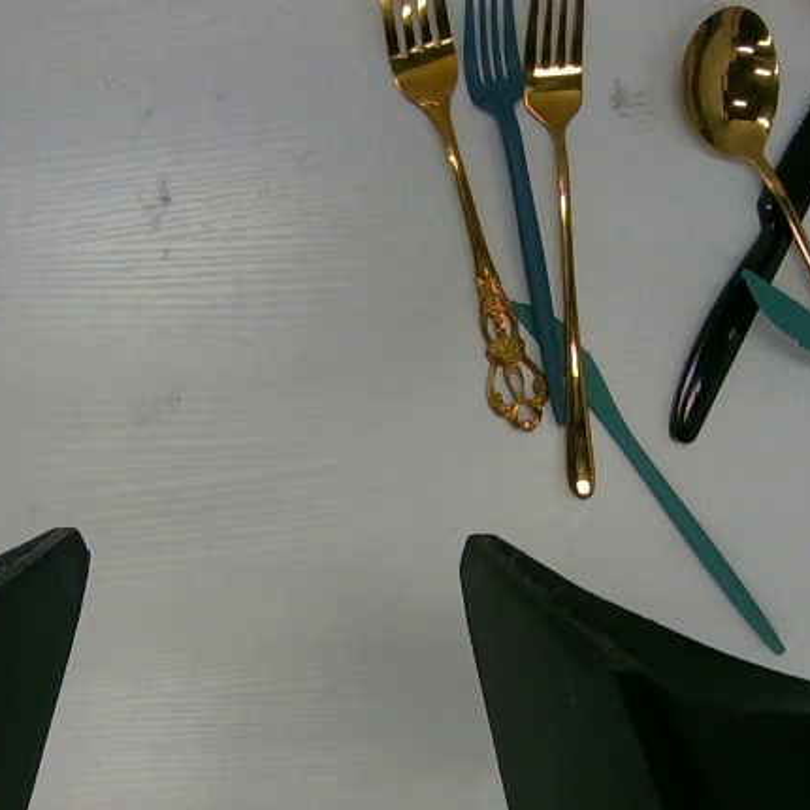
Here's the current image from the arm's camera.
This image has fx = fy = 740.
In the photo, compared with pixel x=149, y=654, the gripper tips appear higher.
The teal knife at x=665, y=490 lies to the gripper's right.
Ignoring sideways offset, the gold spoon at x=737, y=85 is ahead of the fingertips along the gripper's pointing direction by 21 cm.
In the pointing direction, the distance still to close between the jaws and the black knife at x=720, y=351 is 15 cm.
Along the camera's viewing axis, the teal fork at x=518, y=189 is 30 cm out.
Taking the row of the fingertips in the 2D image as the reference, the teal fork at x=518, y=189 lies above it.
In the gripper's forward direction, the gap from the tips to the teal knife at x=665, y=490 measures 11 cm.
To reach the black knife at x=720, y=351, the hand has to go right.
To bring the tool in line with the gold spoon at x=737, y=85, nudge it right.
